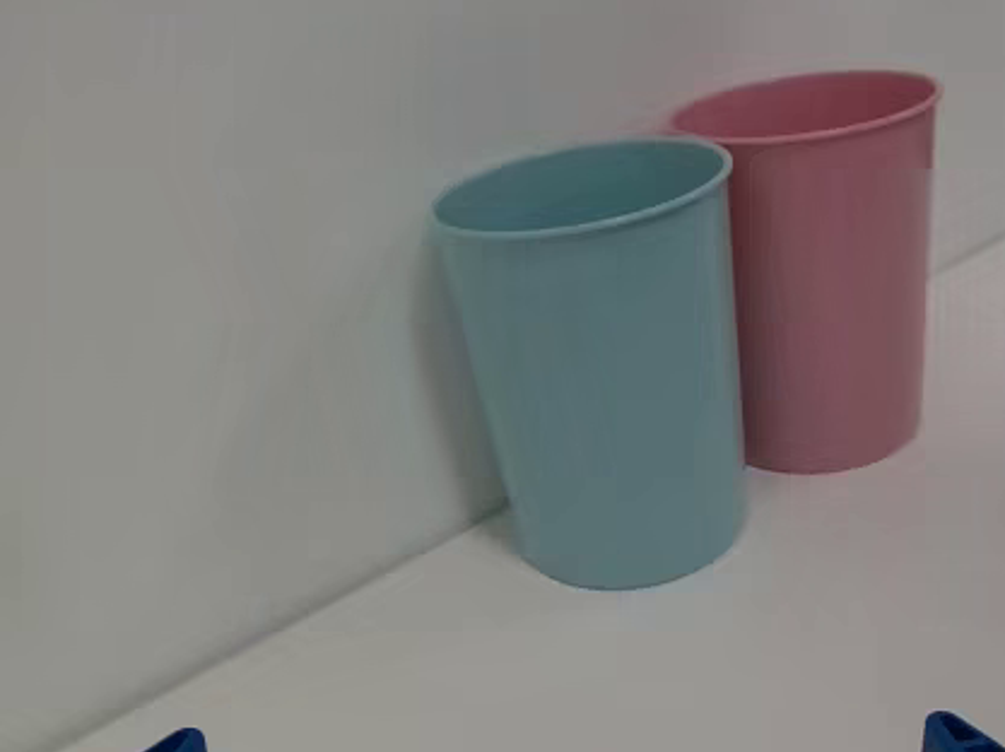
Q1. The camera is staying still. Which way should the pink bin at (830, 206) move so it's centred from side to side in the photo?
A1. left

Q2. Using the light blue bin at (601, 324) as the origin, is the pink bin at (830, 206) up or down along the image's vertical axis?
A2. up

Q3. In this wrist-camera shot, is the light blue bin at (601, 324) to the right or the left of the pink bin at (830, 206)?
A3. left

